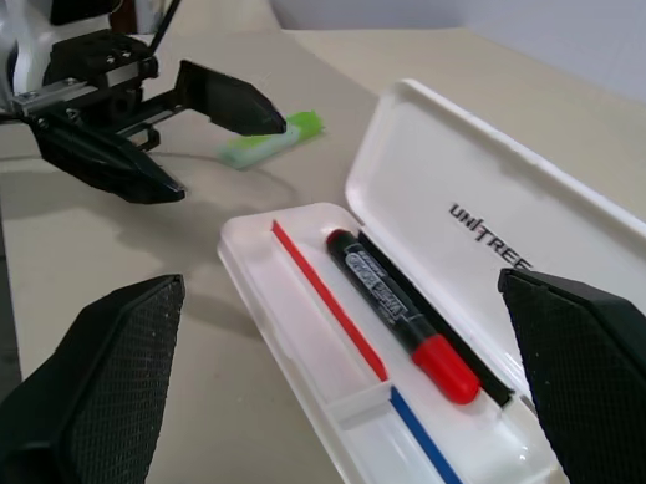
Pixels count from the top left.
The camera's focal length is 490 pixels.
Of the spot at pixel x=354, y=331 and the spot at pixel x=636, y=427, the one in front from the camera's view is the spot at pixel x=636, y=427.
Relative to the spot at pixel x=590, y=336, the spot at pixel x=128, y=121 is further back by 19.1 centimetres.
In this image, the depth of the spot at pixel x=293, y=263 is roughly 32.6 centimetres.
